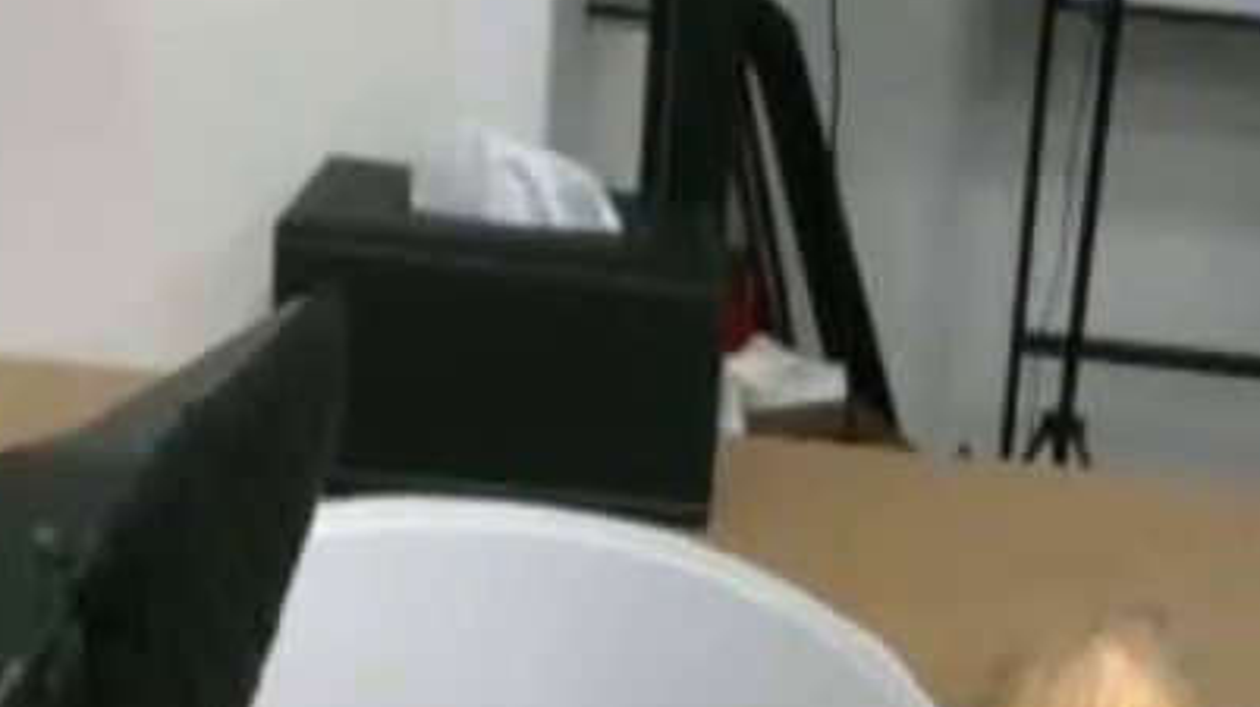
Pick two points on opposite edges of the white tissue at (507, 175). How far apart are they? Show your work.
Real size ≈ 8.9 cm
Opposite edges: (417, 163), (604, 188)
Size in the image = √((604 - 417)² + (188 - 163)²) = 189 px
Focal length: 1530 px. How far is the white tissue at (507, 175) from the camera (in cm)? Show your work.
Depth = focal length · real size / size in the image = 1530 · 8.9 / 189 = 72.0 cm
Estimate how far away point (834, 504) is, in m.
0.762
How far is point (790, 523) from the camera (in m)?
0.733
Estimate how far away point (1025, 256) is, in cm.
282.9
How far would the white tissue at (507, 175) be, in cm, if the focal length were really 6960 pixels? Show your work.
Depth = focal length · real size / size in the image = 6960 · 8.9 / 189 = 327.7 cm
